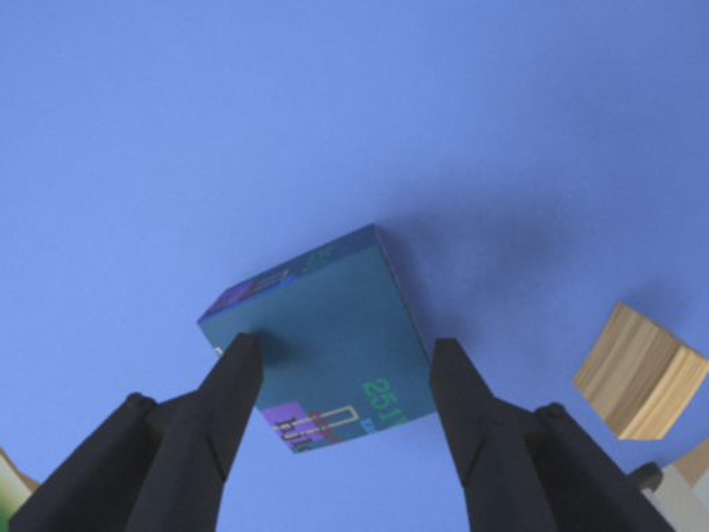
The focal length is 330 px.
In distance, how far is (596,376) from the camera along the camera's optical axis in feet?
0.435

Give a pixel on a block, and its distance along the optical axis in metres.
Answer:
(639, 376), 0.105 metres

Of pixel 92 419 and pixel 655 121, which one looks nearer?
pixel 655 121

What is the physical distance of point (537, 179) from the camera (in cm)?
11.8

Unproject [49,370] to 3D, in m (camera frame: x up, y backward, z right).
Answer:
(-0.076, -0.155, -0.221)

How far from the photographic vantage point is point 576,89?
0.105 m

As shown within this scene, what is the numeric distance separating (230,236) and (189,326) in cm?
5.1

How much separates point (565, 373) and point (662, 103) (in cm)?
15.8

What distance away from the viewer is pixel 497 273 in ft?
0.429

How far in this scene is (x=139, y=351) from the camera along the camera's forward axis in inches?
5.71

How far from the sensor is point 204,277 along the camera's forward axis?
132 millimetres

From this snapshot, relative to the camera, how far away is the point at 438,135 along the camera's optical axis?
4.48 inches

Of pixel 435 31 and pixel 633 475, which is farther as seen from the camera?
pixel 633 475

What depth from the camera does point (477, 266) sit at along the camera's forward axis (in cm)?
13.0

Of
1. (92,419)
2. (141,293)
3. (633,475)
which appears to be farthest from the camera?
(633,475)

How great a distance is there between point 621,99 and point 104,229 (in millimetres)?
253

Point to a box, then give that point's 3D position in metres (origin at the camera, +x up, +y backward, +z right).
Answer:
(330, 342), at (-0.025, -0.104, -0.008)

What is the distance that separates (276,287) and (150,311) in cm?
8.6

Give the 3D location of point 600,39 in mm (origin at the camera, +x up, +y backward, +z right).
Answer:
(105, -95, 114)
